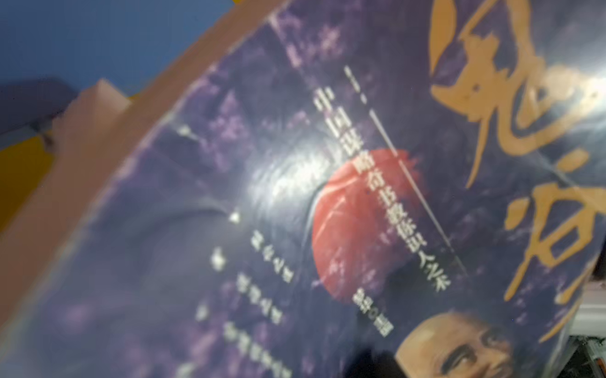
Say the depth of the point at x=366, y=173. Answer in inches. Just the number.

2.5

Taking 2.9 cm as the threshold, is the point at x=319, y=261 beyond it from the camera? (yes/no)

yes

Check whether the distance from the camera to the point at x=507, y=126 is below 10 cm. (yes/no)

yes

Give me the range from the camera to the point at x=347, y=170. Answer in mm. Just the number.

63

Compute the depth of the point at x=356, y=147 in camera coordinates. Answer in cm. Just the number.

6.1

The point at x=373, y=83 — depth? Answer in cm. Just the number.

5.7

